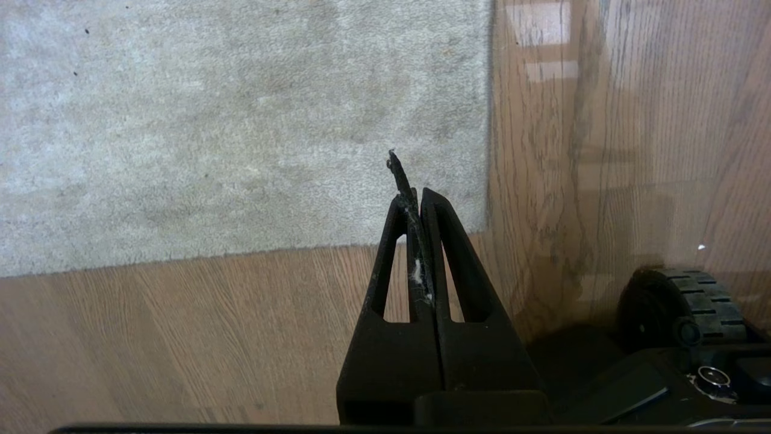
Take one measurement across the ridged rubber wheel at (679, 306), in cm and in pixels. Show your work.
Physical span ≈ 13.7 cm
Edge pixels: (617, 311), (733, 303)
Apparent span = √((733 - 617)² + (311 - 303)²) = 116 px
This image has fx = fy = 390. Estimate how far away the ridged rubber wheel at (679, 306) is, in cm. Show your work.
Depth = focal length × physical span / apparent span = 390 × 13.7 / 116 = 46.1 cm
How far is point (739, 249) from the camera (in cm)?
51.0
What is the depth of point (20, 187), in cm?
49.1
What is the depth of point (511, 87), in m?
0.436
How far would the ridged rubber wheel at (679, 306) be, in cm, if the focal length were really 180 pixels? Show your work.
Depth = focal length × physical span / apparent span = 180 × 13.7 / 116 = 21.3 cm
